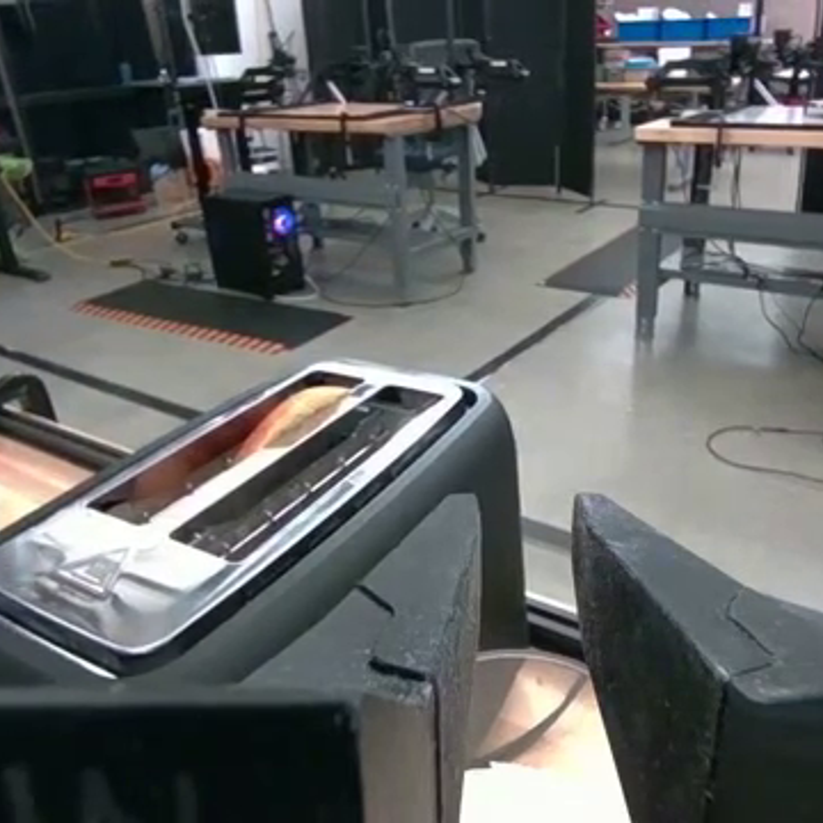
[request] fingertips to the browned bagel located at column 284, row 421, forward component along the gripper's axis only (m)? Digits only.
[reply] 0.213
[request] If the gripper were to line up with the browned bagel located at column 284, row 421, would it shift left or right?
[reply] left
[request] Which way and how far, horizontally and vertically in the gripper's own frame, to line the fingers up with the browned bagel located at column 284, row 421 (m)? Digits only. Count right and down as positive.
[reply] (-0.094, 0.067)
